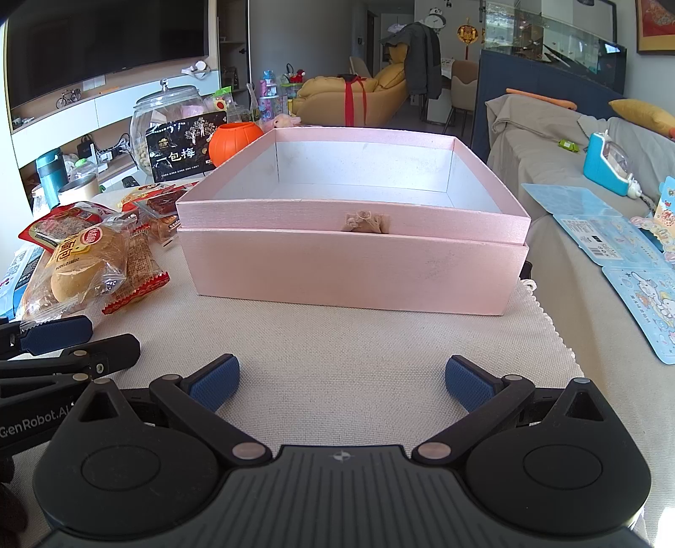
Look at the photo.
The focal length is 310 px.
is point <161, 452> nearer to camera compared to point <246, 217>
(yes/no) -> yes
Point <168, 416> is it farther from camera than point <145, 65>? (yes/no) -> no
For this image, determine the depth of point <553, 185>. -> approximately 680 mm
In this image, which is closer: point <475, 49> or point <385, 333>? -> point <385, 333>
